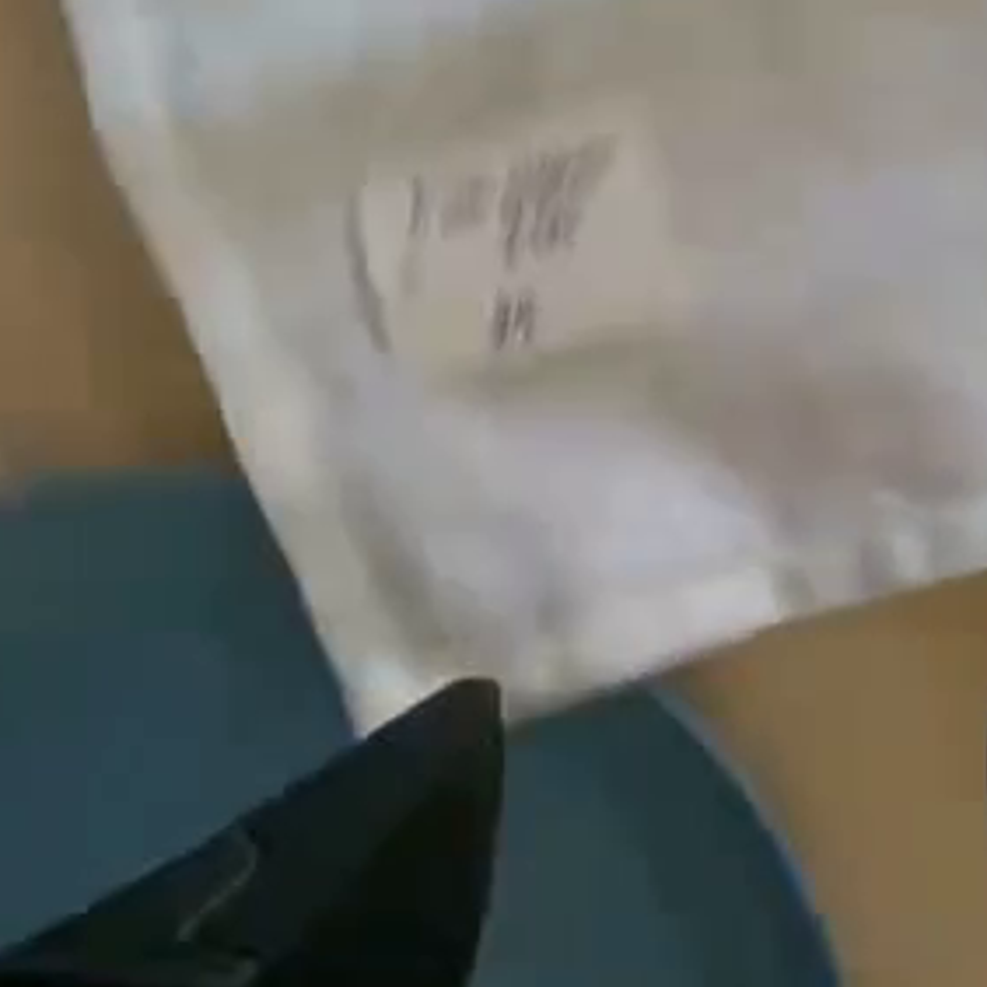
Operator: Figure out the length of the small white tag. Answer in a sentence.
Robot: Taking its longest dimension, the small white tag measures about 56 millimetres.
Operator: Estimate the small white tag's real width, not how big it looks in the image. Answer in a sentence.
Robot: Measured across, the small white tag comes to 38 millimetres.
Operator: i need the depth for the small white tag
Answer in a sentence.
Robot: The distance between the lens and the small white tag is 210 millimetres.
